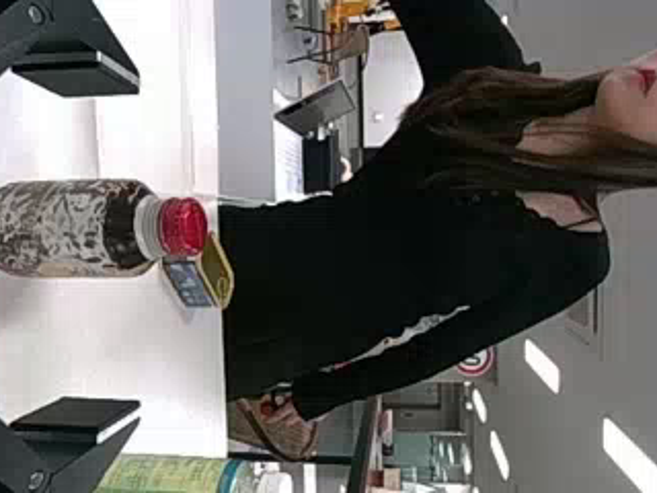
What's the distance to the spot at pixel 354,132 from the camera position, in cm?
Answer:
688.9 centimetres
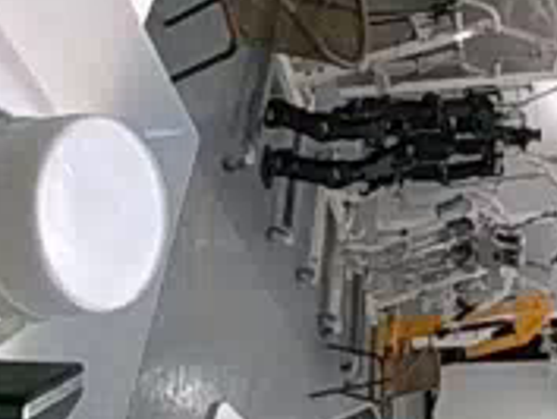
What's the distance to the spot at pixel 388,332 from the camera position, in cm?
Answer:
573.1 centimetres
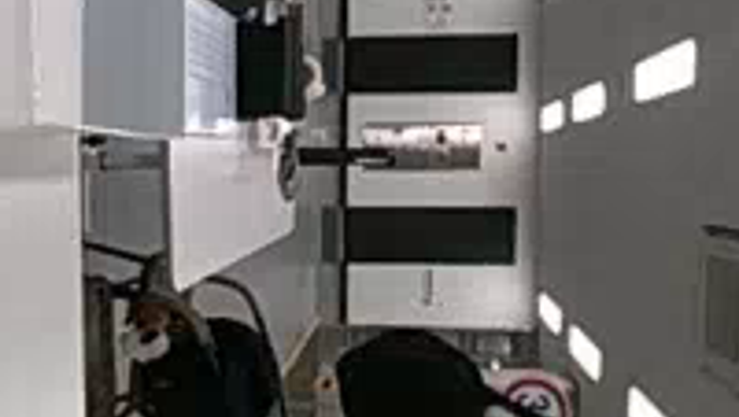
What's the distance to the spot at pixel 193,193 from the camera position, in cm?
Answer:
135.2 centimetres
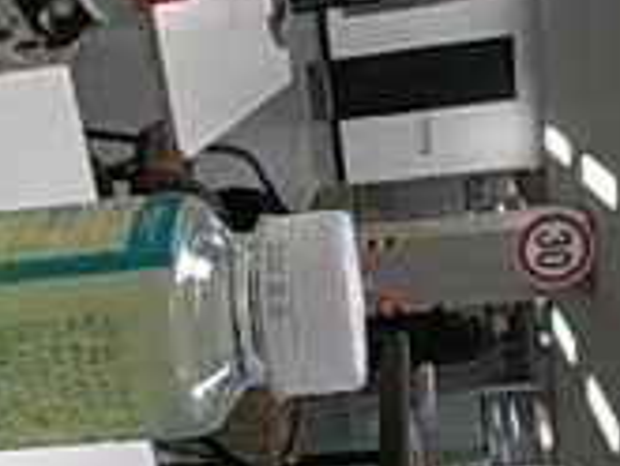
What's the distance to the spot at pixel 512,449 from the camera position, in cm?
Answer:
759.1 centimetres
